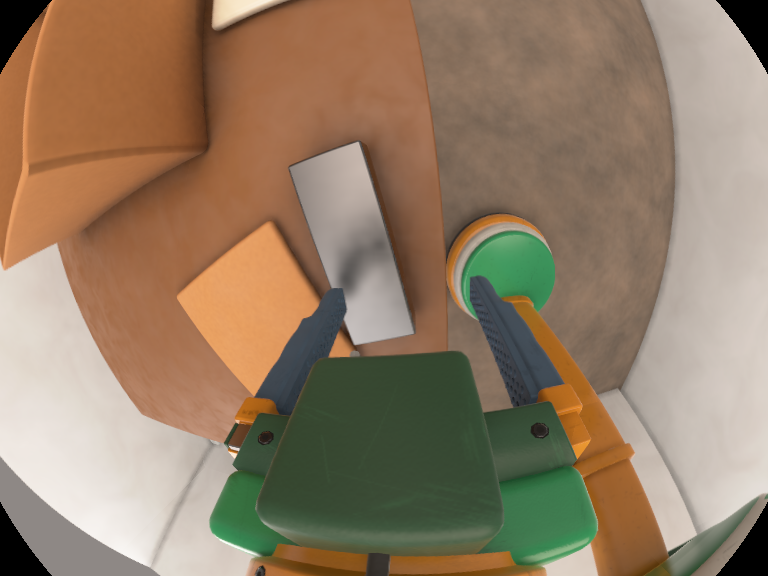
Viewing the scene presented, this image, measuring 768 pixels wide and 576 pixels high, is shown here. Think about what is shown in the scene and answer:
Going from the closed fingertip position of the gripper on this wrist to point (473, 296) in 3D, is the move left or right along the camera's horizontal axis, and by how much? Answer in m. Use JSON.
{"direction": "right", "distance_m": 0.039}

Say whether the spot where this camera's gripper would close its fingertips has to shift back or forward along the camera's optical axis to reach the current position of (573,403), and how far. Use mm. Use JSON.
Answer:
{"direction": "back", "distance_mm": 108}

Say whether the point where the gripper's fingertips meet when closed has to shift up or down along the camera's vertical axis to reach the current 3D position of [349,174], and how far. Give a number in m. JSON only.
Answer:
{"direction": "up", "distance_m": 0.072}

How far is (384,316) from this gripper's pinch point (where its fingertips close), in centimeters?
3.0

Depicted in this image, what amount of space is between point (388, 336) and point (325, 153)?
134 mm

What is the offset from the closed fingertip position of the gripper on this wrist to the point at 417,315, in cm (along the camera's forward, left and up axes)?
(5.3, -1.4, -1.9)

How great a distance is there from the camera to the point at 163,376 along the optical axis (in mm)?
308

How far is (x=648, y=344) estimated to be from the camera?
1.03 meters

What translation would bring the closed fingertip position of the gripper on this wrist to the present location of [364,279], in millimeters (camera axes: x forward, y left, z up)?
(10, 28, 9)

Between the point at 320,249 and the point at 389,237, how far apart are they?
0.05 metres

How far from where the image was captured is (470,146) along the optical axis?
0.82 metres

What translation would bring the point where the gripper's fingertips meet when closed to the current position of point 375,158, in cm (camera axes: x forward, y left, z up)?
(0.3, 2.1, 9.5)

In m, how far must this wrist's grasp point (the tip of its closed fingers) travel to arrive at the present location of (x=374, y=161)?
0.10

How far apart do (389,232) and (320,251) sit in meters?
0.05

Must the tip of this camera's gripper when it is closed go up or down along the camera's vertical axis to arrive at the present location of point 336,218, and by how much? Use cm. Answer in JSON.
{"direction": "up", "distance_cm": 4.8}

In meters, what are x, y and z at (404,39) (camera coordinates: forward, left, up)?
(0.129, -0.015, 0.177)

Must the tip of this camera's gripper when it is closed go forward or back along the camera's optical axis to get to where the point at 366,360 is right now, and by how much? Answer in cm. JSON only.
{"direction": "back", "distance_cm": 11.9}

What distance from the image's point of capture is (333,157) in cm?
14.5

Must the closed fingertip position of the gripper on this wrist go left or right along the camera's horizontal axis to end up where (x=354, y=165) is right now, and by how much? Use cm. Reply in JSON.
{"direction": "left", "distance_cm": 3.2}

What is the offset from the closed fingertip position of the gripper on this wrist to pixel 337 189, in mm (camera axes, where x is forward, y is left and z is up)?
(-14, 43, 64)
